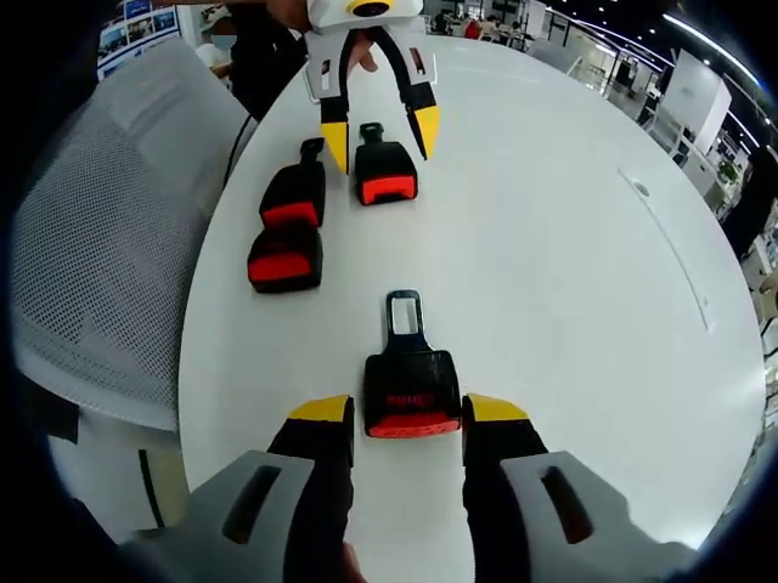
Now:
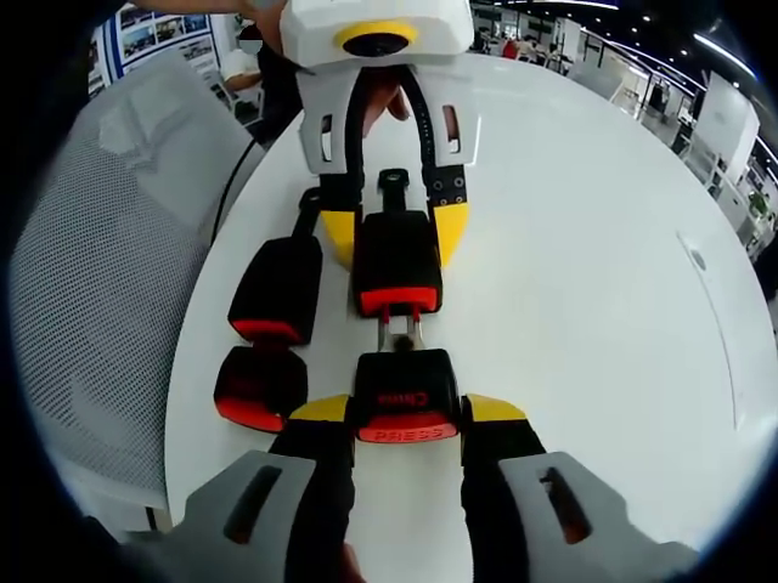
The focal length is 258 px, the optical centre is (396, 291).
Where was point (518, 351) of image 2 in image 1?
[474, 227]
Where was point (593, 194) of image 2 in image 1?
[536, 140]
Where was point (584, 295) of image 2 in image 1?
[525, 199]
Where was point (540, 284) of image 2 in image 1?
[487, 190]
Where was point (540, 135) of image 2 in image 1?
[492, 100]
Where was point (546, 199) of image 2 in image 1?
[493, 142]
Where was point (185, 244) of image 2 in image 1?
[199, 190]
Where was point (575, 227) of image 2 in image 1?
[517, 159]
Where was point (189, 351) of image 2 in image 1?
[209, 262]
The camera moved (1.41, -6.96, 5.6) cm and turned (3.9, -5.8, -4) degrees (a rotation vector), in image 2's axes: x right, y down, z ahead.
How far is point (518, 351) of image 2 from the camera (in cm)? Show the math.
In image 1: (474, 227)
Lens distortion: too large to triangulate
Depth by eye ≈ 13.9 cm
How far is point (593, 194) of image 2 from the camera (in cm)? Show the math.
In image 1: (536, 140)
Lens distortion: too large to triangulate
Depth by eye ≈ 21.6 cm
